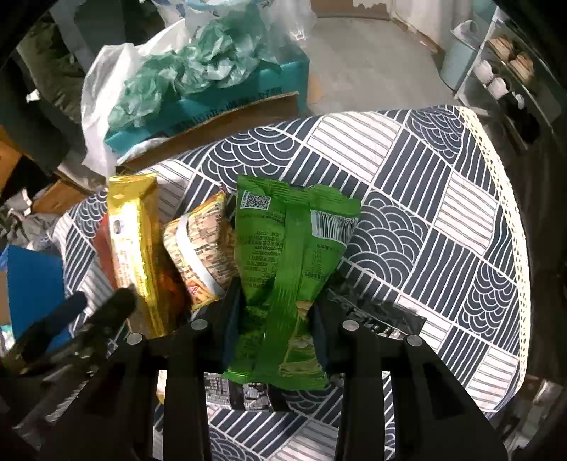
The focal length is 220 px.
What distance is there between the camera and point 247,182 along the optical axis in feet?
0.393

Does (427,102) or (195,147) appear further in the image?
(427,102)

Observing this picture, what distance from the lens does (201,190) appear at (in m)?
0.195

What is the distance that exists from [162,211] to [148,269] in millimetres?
87

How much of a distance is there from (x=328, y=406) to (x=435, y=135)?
284 millimetres

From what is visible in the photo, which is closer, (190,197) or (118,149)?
(190,197)

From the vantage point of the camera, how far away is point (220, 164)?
0.629 feet

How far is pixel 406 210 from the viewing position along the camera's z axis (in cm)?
17.6

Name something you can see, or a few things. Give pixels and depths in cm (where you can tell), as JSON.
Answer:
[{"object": "beige noodle-style pack", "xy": [202, 248], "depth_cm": 14.4}, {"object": "black-and-white pack", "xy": [376, 319], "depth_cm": 13.8}, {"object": "shelf rack", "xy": [507, 71]}, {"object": "green bag", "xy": [294, 248], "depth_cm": 10.2}, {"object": "yellow pack", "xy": [135, 241], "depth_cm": 12.6}, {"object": "patterned cloth table", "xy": [443, 199], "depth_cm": 16.8}]

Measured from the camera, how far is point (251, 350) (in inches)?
3.86

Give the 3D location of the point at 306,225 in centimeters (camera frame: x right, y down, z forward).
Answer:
(1.6, -0.2, 10.8)

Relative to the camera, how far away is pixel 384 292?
167mm

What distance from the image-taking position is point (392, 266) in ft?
0.557

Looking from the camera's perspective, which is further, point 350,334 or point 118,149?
point 118,149

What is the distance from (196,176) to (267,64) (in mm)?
186

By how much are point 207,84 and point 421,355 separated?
12.07 inches

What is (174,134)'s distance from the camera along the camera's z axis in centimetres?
29.5

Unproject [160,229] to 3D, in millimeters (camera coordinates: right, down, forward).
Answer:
(-88, 0, 152)
